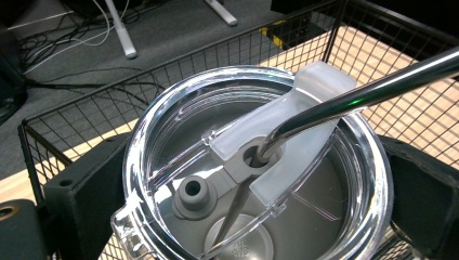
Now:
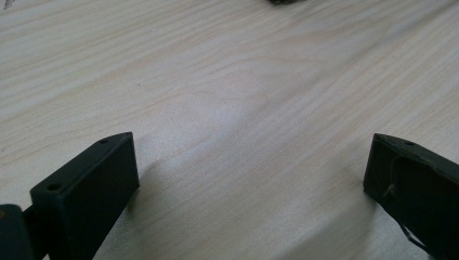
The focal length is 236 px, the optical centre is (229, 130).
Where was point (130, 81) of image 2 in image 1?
out of view
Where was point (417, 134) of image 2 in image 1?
out of view
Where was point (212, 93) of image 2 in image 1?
out of view
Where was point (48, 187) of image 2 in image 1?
on the gripper
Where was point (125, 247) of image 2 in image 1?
out of view
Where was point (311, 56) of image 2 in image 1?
out of view
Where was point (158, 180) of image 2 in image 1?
out of view
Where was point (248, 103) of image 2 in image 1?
out of view
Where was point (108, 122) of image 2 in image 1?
out of view
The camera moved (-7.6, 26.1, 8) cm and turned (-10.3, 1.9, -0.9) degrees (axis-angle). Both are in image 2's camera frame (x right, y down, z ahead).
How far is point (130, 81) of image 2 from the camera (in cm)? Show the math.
Match in image 1: out of view, so can't triangulate
Estimated depth ~ 12.3 cm
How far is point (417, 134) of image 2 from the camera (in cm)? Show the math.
Match in image 1: out of view, so can't triangulate
Estimated depth ~ 10.7 cm
